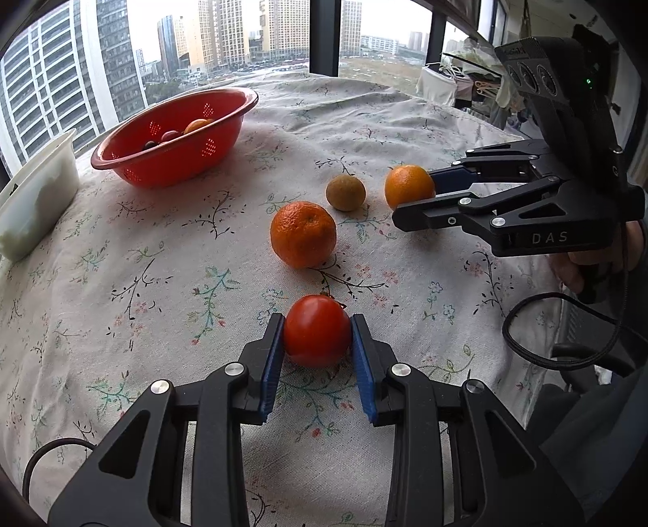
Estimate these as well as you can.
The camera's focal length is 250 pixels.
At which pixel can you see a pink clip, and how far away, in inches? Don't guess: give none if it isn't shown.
none
Which of the spot at column 396, row 251 and the spot at column 210, row 381 is at the greater distance from the camera? Answer in a sentence.
It would be the spot at column 396, row 251.
how far the spot at column 163, row 355 from the brown kiwi at column 345, row 193
Tell me briefly. Don't guess: give none if it isn't shown.
Roughly 6.8 inches in a straight line.
please estimate depth for the spot at column 423, row 309
Tell me briefly.
Approximately 5.9 inches.
At what distance from the camera does the floral tablecloth at column 162, row 251 appear? Answer in a sentence. Don't guess: give none if it isn't shown.
It's 6.9 inches away.
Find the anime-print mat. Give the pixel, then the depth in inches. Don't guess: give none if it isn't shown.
none
Let me know the depth of the bumpy mandarin at column 303, row 234. Tell me briefly. Don't guess: give none if it isn't shown.
About 5.8 inches from the camera.
Which is further into the scene, the red tomato or the spot at column 279, row 294? Answer in a sentence. Don't guess: give none if it isn't shown.
The spot at column 279, row 294 is farther.
